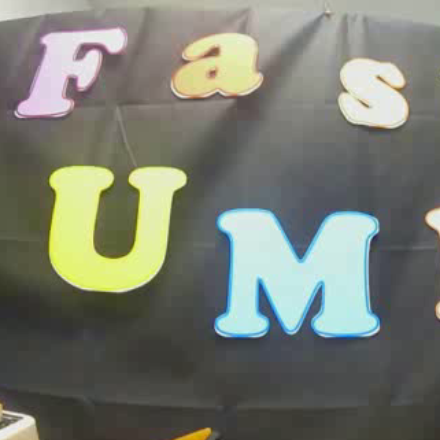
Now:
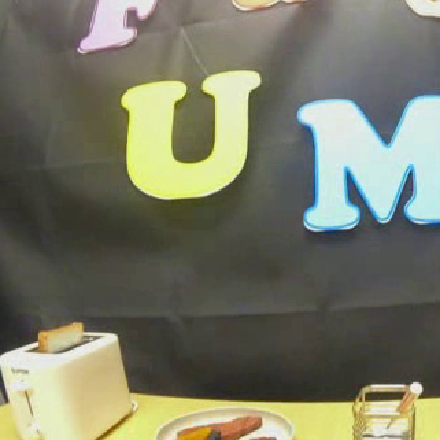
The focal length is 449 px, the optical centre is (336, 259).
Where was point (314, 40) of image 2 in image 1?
[244, 140]
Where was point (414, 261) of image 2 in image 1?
[317, 369]
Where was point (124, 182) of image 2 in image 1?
[45, 266]
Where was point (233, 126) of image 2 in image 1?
[155, 225]
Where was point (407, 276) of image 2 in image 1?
[310, 383]
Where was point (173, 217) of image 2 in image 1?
[91, 305]
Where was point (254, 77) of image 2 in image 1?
[179, 176]
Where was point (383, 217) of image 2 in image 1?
[290, 328]
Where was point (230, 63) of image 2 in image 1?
[159, 157]
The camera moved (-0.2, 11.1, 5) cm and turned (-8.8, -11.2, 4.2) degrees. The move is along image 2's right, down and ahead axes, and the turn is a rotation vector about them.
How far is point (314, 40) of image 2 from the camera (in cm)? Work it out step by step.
In image 1: (244, 140)
Lens distortion: too large to triangulate
Depth by eye ≈ 88.8 cm
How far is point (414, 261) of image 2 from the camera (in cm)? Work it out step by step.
In image 1: (317, 369)
Lens distortion: too large to triangulate
Depth by eye ≈ 84.1 cm
